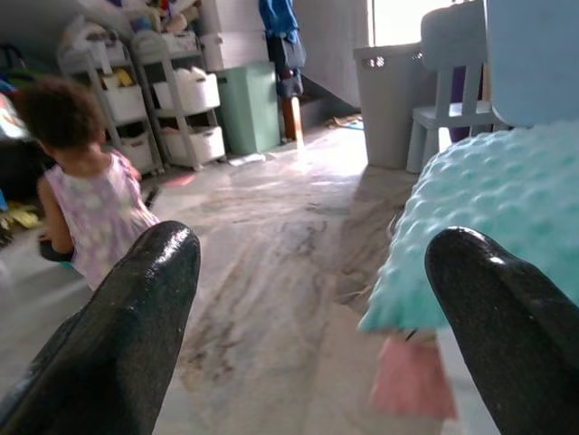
Question: Find the distance between pixel (85,255) and the camera. Answer in a sentence.
Answer: Pixel (85,255) sits 1.030 m from the camera.

Question: Find the distance between pixel (536,105) and the camera. Answer in a sentence.
Answer: Pixel (536,105) sits 0.381 m from the camera.

Question: Find the distance between pixel (317,329) and the camera. Answer in a sentence.
Answer: Pixel (317,329) sits 0.870 m from the camera.

Question: Find the distance between pixel (326,361) and the camera. Answer in a sentence.
Answer: Pixel (326,361) sits 0.783 m from the camera.

Question: Find the distance between pixel (106,244) and the camera. Answer in a sentence.
Answer: Pixel (106,244) sits 1.014 m from the camera.

